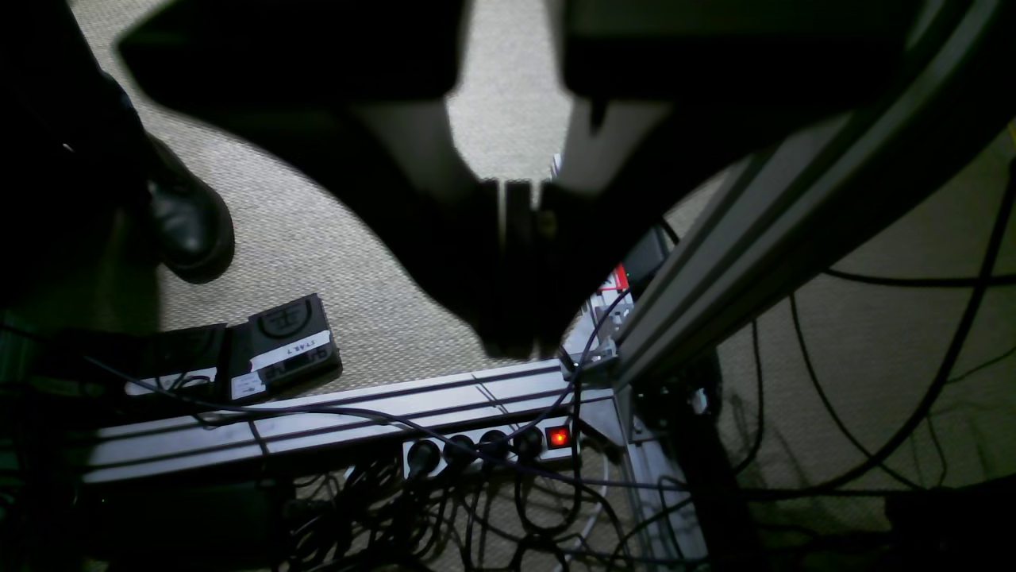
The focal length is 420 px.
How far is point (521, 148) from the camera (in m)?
0.745
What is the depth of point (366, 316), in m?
0.604
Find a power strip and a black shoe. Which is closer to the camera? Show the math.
Power strip: pixel (556, 426), depth ≈ 53.5 cm
Black shoe: pixel (188, 217), depth ≈ 60.3 cm
Compare the depths: 53.5 < 60.3
Answer: power strip
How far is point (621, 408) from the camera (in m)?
0.527
